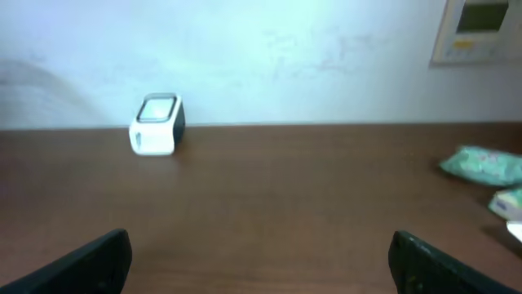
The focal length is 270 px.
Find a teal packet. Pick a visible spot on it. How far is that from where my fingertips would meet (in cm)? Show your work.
Where the fingertips would meet: at (258, 243), depth ≈ 9.5 cm
Teal packet: at (486, 167), depth ≈ 39.6 cm
Ahead = object depth - fingertip depth = 39.6 - 9.5 = 30.1 cm
Right of the fingertips ≈ 34.4 cm
Down from the fingertips ≈ -0.3 cm
Distance = √(ahead² + right² + down²) = √(30.1² + 34.4² + (-0.3)²) = 45.7 cm
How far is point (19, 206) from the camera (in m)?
0.418
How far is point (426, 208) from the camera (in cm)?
37.9
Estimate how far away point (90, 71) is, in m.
0.612
